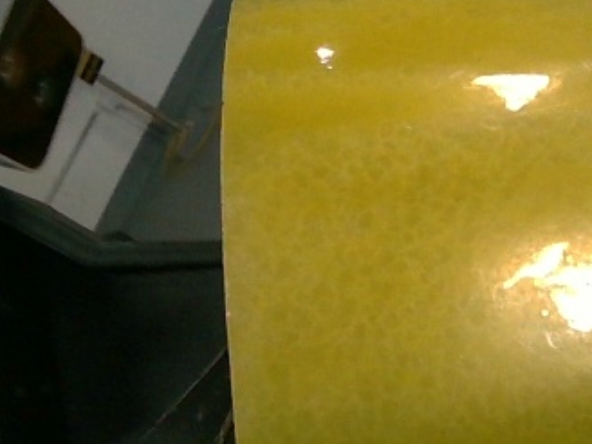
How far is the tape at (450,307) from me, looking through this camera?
Approx. 0.069 m
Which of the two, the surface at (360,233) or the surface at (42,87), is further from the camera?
The surface at (42,87)
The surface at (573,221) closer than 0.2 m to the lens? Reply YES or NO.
YES
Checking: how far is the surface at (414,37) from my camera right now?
Approx. 0.080 m
